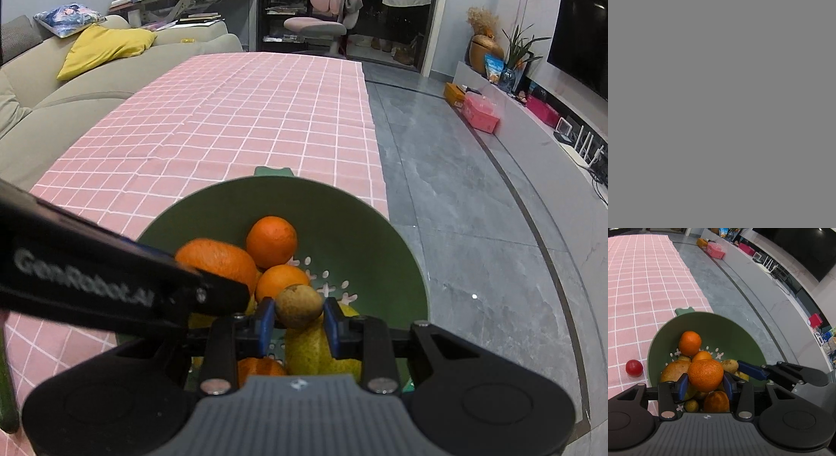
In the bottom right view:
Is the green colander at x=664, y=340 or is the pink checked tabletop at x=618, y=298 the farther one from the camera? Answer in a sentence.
The pink checked tabletop is the more distant one.

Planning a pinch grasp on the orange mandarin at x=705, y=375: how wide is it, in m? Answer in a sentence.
I'd say 0.036m.

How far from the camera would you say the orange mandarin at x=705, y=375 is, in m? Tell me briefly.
0.129m or so.

